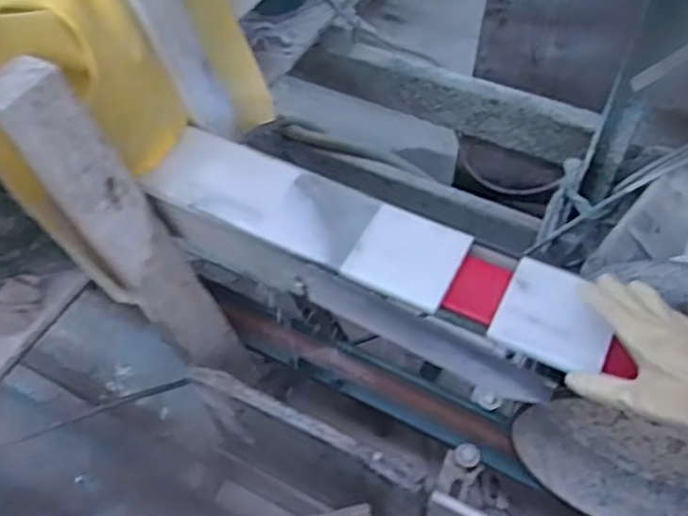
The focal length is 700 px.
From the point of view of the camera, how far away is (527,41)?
56.13 inches

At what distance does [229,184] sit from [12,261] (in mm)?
233

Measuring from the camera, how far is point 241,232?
0.71 meters

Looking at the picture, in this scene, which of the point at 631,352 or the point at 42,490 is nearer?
the point at 631,352

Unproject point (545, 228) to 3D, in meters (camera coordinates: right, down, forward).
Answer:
(0.343, -0.051, 1.200)

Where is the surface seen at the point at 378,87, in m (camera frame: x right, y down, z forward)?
(0.068, -0.337, 1.377)

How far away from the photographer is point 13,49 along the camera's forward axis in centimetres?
60.7

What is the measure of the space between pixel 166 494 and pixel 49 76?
3.378 ft

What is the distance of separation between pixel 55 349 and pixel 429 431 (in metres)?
0.95

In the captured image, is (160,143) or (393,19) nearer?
(160,143)

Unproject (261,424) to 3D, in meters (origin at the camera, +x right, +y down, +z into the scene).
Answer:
(-0.101, 0.203, 0.843)

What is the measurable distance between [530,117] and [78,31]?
0.86 m

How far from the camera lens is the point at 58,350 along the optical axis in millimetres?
1509

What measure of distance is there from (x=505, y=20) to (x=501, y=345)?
0.96 meters

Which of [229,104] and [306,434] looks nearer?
[306,434]

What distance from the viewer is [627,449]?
2.758 ft

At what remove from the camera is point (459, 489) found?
87.8cm

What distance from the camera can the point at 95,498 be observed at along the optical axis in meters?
1.35

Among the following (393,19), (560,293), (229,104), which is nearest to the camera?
(560,293)

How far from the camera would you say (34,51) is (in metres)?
0.62

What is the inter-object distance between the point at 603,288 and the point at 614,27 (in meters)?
0.88

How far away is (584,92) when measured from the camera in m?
1.47

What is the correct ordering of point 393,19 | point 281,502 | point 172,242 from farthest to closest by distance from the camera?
point 393,19 > point 281,502 > point 172,242
